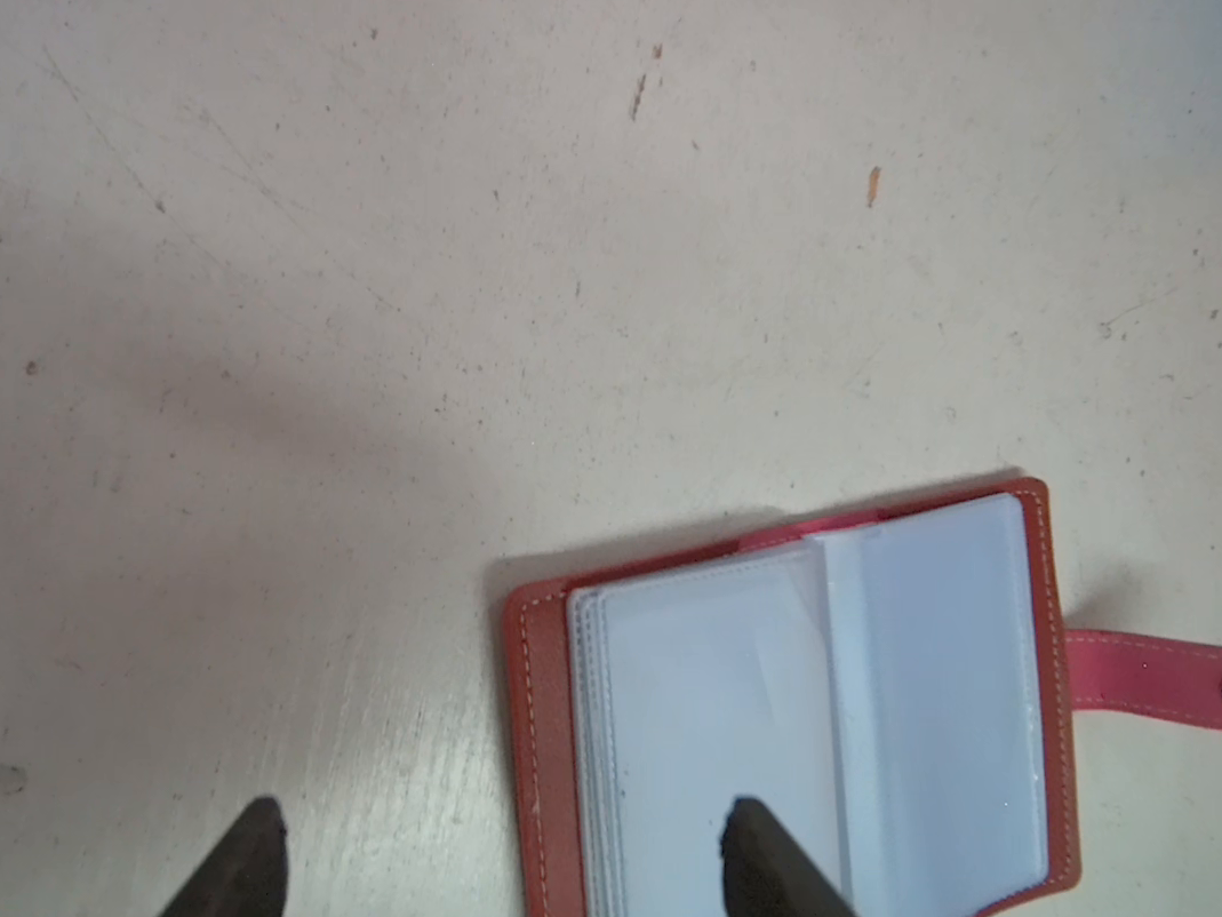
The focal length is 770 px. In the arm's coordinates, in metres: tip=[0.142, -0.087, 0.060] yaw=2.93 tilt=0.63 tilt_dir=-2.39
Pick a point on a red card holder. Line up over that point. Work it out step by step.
Red card holder: pixel (1219, 688)
Going straight down, the gripper lands at: (388, 714)
Offset right in the picture ≈ 0.202 m
Offset up in the picture ≈ -0.010 m (measured in the arm's xy plane; from this camera angle, the point appears above the landing spot)
Picture right, in the arm's axes = (cos(yaw), sin(yaw)) = (cos(2.93), sin(2.93)) = (-0.978, 0.210)
Picture up, in the arm's axes = (-sin(yaw), cos(yaw)) = (-0.210, -0.978)
Move = offset right × picture right + offset up × picture up = 0.202 × (-0.978, 0.210) + (-0.010) × (-0.210, -0.978) = (-0.195, 0.052) m
New position = tip + move = (0.142, -0.087) + (-0.195, 0.052) = (-0.053, -0.035) m
Distance to move = √((-0.195)² + 0.052²) = 0.202 m
Lined up to begin with (within 0.02 m)? 0.202 ≥ 0.02, so no
